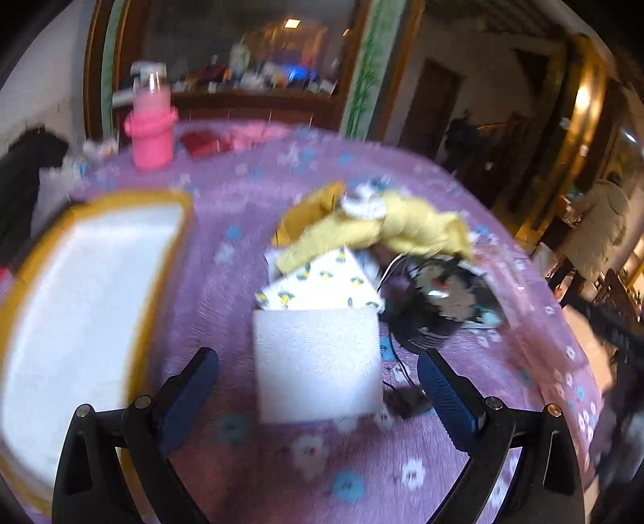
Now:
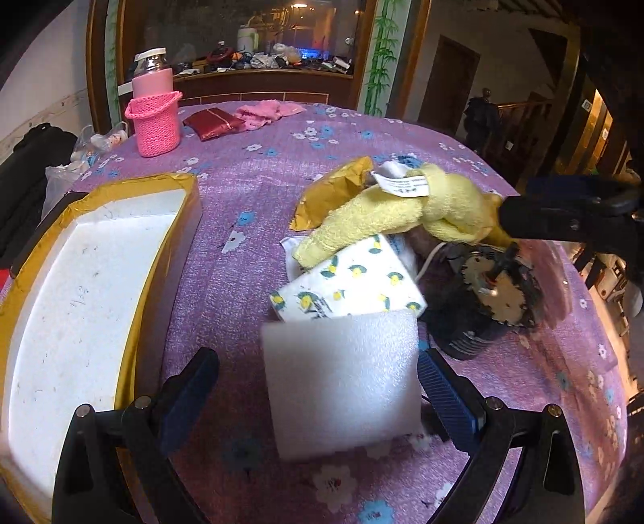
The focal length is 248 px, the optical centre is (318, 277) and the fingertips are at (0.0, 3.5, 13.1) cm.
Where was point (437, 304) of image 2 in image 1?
[398, 307]
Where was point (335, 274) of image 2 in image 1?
[307, 278]
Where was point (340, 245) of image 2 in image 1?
[312, 256]
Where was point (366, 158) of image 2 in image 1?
[340, 182]
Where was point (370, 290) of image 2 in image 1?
[336, 292]
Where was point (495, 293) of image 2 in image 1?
[445, 295]
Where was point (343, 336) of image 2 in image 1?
[313, 325]
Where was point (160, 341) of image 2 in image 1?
[161, 336]
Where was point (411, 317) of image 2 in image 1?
[371, 313]
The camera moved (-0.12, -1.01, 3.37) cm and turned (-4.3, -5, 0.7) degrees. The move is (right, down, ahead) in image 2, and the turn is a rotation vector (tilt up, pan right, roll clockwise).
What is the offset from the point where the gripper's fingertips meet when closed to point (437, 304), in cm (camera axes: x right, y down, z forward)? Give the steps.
Same point in image 1: (398, 307)
Lens distortion: too large to triangulate
Depth by eye ≈ 15.4 cm
Right of the camera ≈ 8.1 cm
Down from the camera ≈ 1.8 cm
Offset = (right, down, depth) - fingertips = (8.1, 1.8, 15.4) - (0.0, 3.5, 13.1) = (8.1, -1.7, 2.3) cm
Is that point where the fingertips would close? no
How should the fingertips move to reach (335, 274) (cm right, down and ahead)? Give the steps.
Same point in image 1: (307, 278)
Lens distortion: small
Corrected for the turn = (307, 278) rotated by (4.3, 5, -0.7) degrees = (329, 259)
Disparity in y = 259 - 274 = -15 px
Pixels from centre = 259 - 277 = -18 px
Depth = (focal length * move down - pixels from centre * move ahead) / disparity = (248 * (-1.01) - (-18) * 3.37) / (-15) = (-250.48 - (-60.66)) / (-15) = -189.82 / (-15) = 12.7 cm
Right of the camera = (x - centre x) * depth / focal length = (335 - 318) * 12.7 / 248 = 0.9 cm
Down from the camera = (y - centre y) * depth / focal length = (274 - 277) * 12.7 / 248 = -0.2 cm
Offset = (right, down, depth) - fingertips = (0.9, -0.2, 12.7) - (0.0, 3.5, 13.1) = (0.9, -3.7, -0.4) cm
Is that point where the fingertips would close? no
